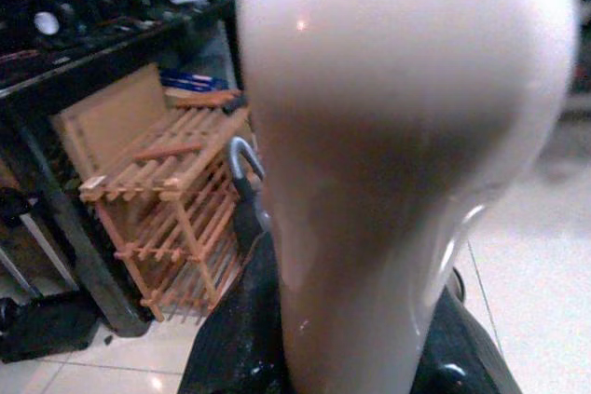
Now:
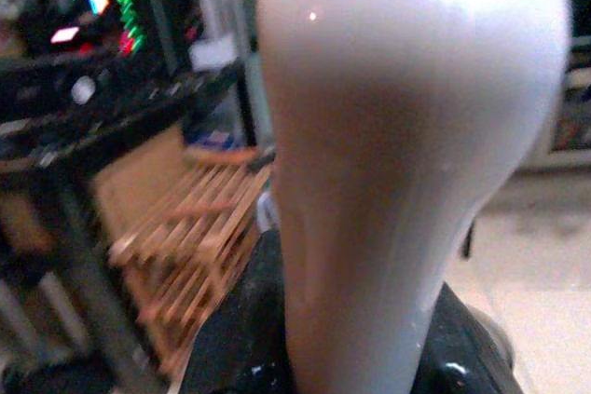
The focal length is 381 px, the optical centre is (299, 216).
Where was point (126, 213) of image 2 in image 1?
[98, 152]
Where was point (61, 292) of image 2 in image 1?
[42, 230]
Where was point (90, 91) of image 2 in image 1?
[55, 26]
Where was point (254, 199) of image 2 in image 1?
[228, 139]
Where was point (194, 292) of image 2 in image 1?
[167, 232]
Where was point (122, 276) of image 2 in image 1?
[97, 215]
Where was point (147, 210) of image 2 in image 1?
[122, 151]
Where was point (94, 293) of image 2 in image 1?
[69, 231]
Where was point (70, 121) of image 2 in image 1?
[35, 56]
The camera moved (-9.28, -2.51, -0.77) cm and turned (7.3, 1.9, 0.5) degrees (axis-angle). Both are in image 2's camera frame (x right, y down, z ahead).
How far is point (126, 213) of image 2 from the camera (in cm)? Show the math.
Match in image 1: (98, 152)
Lens distortion: small
With the camera's turn undone = (98, 152) rotated by (-7.3, -1.9, -0.5) degrees = (84, 202)
Parallax in x = 84 − 126 = -42 px
Pixels from centre = 84 − 299 = -215 px
Depth = (focal length × move right − pixels from centre × move ahead) / parallax = (381 × (-9.28) − (-215) × (-0.77)) / (-42) = (-3535.68 − 165.55) / (-42) = -3701.23 / (-42) = 88.1 cm
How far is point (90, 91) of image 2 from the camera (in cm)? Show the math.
Match in image 1: (55, 26)
Lens distortion: small
With the camera's turn undone = (55, 26) rotated by (-7.3, -1.9, -0.5) degrees = (49, 82)
Parallax in x = 49 − 90 = -41 px
Pixels from centre = 49 − 299 = -250 px
Depth = (focal length × move right − pixels from centre × move ahead) / parallax = (381 × (-9.28) − (-250) × (-0.77)) / (-41) = (-3535.68 − 192.5) / (-41) = -3728.18 / (-41) = 90.9 cm
